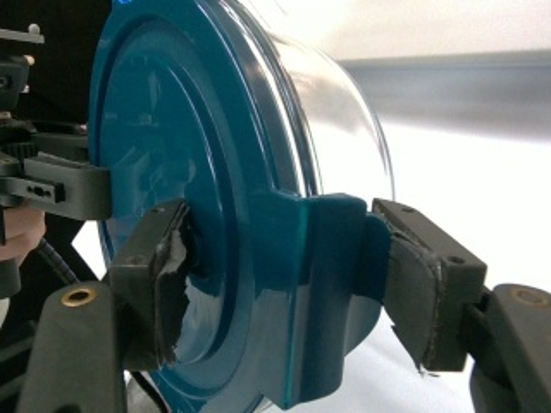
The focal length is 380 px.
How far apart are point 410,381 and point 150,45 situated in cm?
19.4

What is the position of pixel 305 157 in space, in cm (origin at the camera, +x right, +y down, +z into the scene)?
(0.6, -1.0, 7.9)

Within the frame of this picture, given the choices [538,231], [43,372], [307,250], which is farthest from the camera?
[538,231]

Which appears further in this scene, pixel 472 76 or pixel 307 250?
pixel 472 76

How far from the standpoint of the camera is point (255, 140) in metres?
0.077

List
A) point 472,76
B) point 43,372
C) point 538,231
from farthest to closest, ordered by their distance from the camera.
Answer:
point 472,76 > point 538,231 > point 43,372

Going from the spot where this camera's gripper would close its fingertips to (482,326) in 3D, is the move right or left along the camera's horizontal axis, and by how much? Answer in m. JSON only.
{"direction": "right", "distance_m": 0.036}

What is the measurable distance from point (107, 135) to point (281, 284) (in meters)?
0.131

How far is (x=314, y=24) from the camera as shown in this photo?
362 mm

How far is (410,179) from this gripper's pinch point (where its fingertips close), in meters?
0.161

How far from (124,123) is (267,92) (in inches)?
3.70

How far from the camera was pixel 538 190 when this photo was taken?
0.662 feet

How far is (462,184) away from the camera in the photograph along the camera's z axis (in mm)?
226

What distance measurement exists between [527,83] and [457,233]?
0.100 m

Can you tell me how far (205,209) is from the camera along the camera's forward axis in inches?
3.65

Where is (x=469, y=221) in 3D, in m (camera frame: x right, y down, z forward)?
(0.106, 0.008, 0.214)

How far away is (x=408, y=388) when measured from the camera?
19.4cm

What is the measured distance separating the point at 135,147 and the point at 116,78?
0.036 meters

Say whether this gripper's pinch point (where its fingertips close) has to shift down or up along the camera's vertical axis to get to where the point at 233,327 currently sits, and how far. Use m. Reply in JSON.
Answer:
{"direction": "down", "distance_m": 0.024}

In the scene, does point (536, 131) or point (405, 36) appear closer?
point (536, 131)

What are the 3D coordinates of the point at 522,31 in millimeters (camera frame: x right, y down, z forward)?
(145, -103, 230)

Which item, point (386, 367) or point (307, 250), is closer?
point (307, 250)

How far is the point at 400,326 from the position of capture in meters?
0.083

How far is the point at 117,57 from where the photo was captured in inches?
5.95

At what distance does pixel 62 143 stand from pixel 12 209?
48mm

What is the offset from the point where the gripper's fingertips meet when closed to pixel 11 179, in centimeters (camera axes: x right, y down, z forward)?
(-11.7, -1.8, 4.3)

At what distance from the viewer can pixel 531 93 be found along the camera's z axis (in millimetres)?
225
